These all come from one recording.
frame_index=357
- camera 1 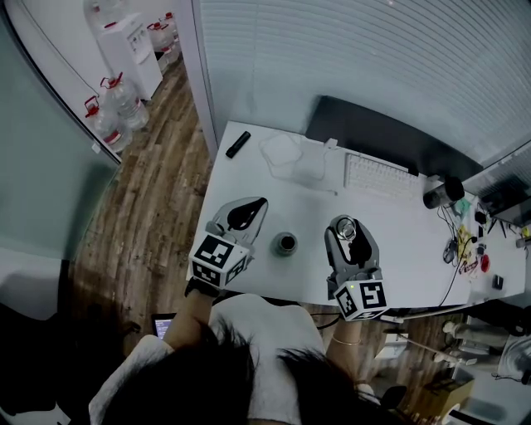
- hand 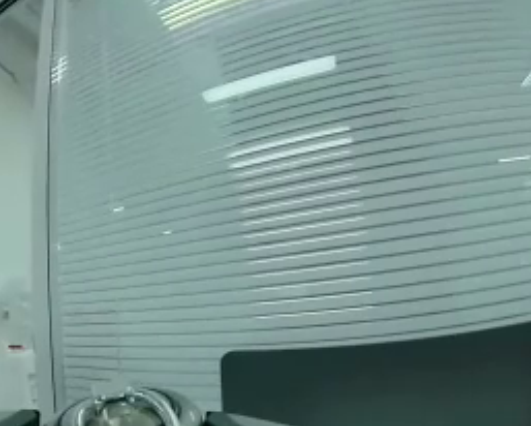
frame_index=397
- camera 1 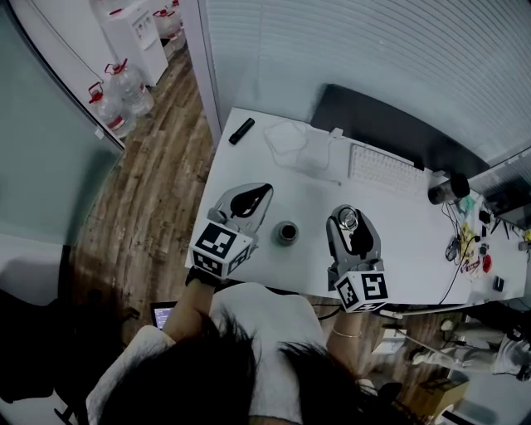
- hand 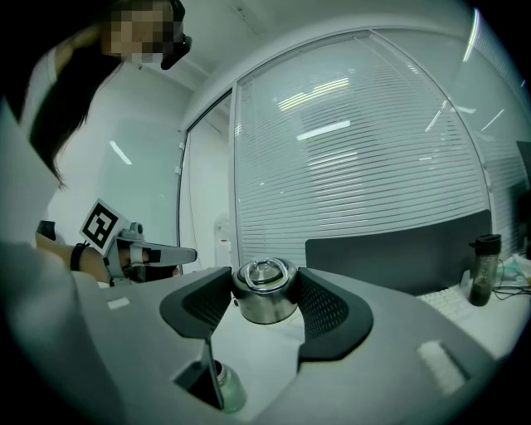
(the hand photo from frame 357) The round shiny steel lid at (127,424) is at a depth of 2.5 inches.
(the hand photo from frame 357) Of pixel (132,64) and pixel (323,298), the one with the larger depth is pixel (132,64).
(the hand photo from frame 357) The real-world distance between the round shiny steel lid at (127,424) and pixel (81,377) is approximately 22.3 inches.
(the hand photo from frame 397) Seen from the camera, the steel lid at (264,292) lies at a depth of 2.9 inches.
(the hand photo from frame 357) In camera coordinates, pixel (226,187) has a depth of 20.8 inches.
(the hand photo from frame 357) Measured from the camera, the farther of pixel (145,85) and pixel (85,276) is pixel (145,85).
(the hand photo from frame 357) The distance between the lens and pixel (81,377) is 18.4 inches.
